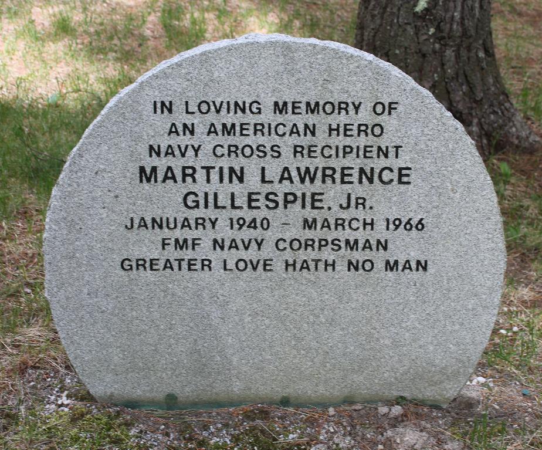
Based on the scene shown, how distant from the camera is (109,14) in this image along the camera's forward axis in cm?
686

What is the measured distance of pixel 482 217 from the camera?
271 centimetres

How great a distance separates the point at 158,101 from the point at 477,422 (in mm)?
1892

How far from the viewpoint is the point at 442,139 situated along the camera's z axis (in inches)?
103

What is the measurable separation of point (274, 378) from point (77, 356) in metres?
0.86

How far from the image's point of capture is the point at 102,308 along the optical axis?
2.80m

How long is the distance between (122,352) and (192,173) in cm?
85

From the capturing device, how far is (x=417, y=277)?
2.79 meters

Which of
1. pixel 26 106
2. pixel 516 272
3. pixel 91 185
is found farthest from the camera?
pixel 26 106

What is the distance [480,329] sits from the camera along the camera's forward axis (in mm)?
2854

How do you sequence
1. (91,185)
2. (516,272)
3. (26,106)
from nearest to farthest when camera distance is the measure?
(91,185) < (516,272) < (26,106)

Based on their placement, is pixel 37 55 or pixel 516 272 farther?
pixel 37 55

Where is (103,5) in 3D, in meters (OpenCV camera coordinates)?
(-1.76, -2.30, 7.00)

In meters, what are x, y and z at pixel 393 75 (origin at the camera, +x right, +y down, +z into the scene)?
(0.47, -0.58, 2.56)

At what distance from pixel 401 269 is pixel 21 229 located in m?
2.58

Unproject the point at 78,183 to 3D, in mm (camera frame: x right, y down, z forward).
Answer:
(-759, -162, 2633)

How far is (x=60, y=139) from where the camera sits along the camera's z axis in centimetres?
500

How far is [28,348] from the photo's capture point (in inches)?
128

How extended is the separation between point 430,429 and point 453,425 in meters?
0.11

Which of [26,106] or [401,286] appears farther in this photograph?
[26,106]

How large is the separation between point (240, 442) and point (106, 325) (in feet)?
2.44

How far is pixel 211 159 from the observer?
2.64 meters

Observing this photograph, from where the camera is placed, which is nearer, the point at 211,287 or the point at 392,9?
the point at 211,287
